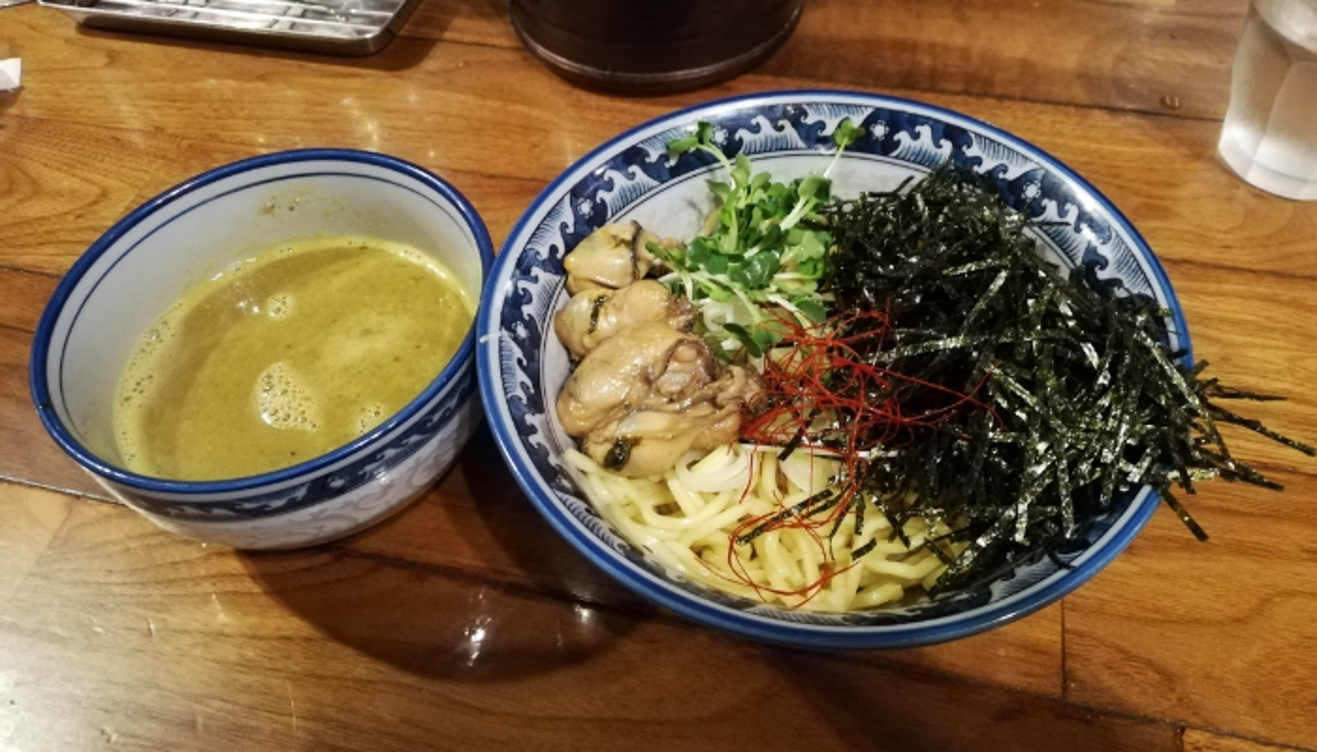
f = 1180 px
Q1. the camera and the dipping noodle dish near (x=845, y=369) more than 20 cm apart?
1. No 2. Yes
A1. 2

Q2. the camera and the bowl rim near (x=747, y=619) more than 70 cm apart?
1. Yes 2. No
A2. 2

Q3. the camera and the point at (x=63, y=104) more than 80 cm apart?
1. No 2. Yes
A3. 1

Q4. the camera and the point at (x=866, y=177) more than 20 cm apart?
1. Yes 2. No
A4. 1

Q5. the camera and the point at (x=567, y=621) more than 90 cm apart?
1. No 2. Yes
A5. 1

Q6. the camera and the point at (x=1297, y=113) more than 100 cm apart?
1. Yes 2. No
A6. 2

